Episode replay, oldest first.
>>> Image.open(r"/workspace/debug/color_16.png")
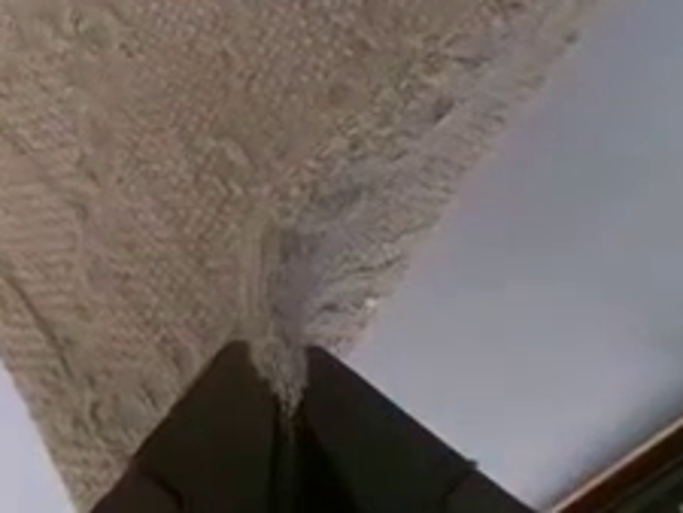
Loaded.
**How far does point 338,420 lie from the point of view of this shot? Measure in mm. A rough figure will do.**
85 millimetres

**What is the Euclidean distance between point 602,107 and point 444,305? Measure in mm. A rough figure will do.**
45 millimetres

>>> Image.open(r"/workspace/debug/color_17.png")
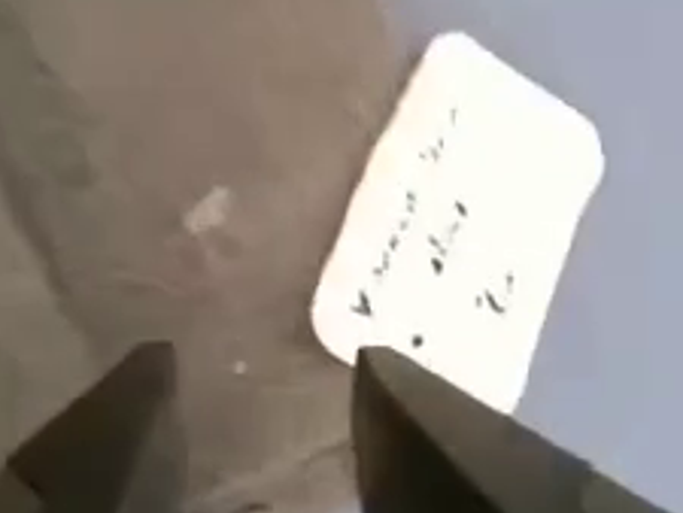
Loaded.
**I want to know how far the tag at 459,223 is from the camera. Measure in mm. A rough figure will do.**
157 millimetres

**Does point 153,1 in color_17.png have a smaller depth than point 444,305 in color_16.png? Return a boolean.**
true

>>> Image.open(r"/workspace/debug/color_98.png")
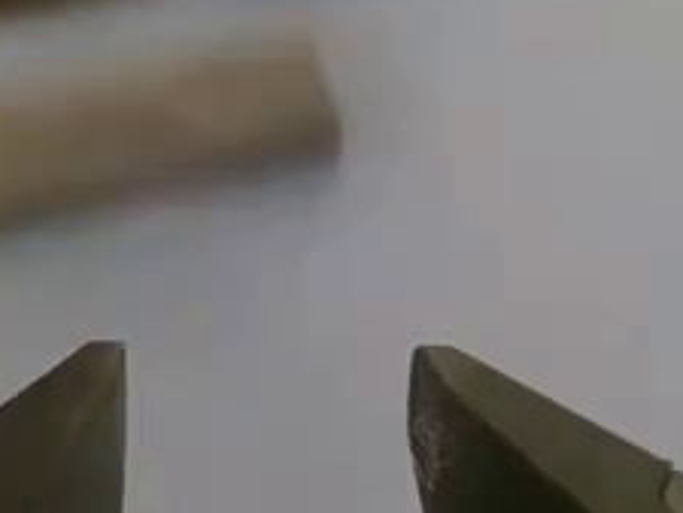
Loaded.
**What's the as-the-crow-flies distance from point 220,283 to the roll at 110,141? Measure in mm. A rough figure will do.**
129 millimetres

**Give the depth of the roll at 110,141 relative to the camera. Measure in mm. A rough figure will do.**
586 millimetres

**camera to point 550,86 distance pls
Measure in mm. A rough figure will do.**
633 millimetres

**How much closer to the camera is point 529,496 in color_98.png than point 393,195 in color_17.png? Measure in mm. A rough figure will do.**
74 millimetres

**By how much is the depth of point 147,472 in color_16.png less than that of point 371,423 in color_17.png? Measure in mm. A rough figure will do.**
25 millimetres

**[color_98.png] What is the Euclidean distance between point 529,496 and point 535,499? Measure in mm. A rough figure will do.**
1 millimetre

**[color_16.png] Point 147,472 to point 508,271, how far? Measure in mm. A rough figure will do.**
109 millimetres

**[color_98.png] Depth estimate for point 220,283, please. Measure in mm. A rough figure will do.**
524 millimetres

